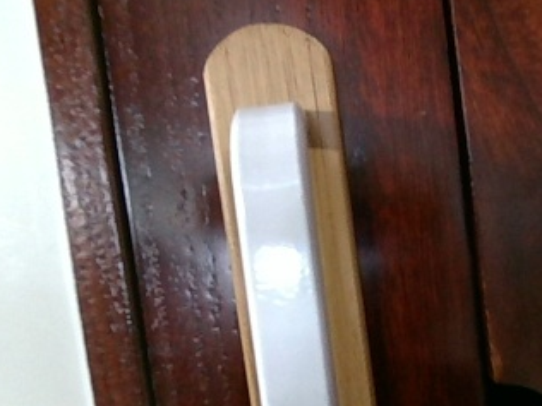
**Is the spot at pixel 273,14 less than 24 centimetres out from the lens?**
yes

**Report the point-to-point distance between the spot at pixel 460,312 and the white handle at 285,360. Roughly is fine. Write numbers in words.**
five centimetres

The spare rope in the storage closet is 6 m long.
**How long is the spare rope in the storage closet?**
6 m

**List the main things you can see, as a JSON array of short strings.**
["white handle", "light wood backing plate with a rounded top", "dark reddish-brown wood panels", "pale surface at the left edge"]

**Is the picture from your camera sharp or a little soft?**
It's a little soft and grainy, without crisp fine detail.

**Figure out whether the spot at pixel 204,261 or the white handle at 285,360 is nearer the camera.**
the white handle at 285,360

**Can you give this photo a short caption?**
A glossy white handle on a light wood plate, mounted on dark reddish-brown wood.

